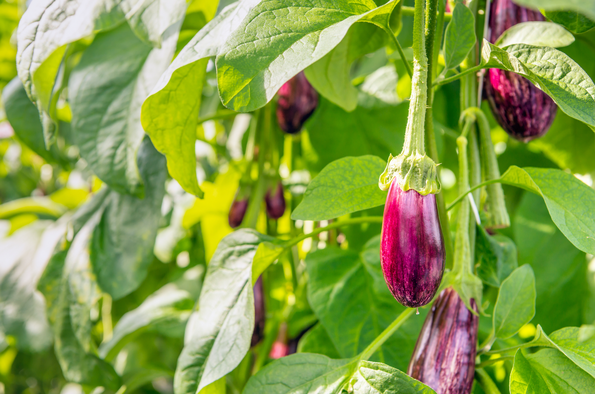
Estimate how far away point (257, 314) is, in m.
0.467
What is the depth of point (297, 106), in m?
0.466
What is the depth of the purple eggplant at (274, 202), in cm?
55.0
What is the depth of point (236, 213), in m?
0.541
